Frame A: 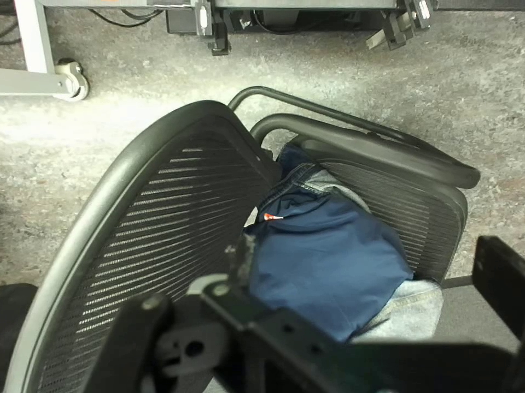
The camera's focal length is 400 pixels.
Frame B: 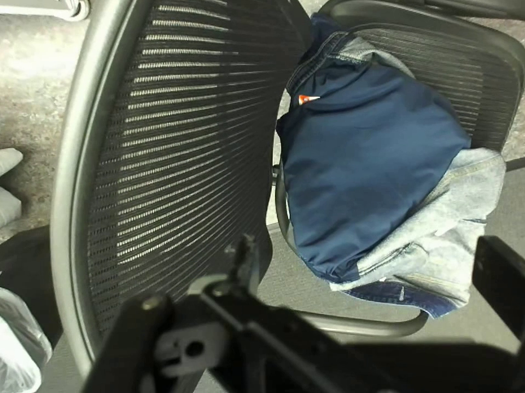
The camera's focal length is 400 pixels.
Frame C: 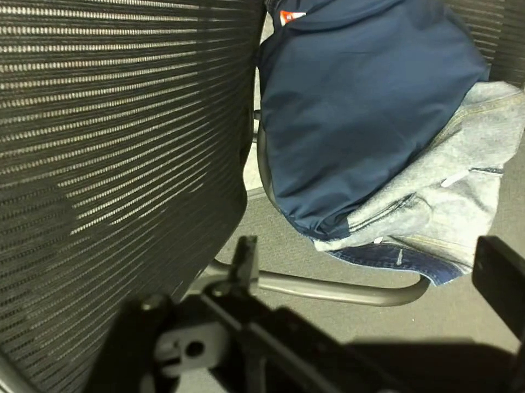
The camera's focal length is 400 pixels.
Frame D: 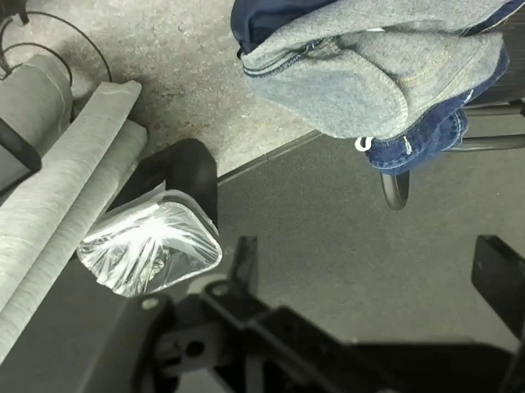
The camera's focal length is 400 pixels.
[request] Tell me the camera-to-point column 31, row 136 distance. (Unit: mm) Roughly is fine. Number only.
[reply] 1110
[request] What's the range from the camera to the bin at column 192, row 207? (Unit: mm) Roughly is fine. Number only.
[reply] 1178
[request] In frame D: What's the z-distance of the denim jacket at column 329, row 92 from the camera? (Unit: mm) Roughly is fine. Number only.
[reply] 452
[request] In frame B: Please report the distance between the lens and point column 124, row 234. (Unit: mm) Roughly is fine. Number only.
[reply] 375
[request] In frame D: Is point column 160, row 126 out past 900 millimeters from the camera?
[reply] Yes
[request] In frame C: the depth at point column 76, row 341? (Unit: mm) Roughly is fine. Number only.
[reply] 353
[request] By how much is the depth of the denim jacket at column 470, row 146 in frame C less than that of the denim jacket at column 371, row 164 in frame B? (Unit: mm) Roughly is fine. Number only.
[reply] 140
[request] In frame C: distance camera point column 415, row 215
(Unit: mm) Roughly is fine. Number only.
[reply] 602
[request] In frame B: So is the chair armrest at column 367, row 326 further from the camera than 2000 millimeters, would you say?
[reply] No
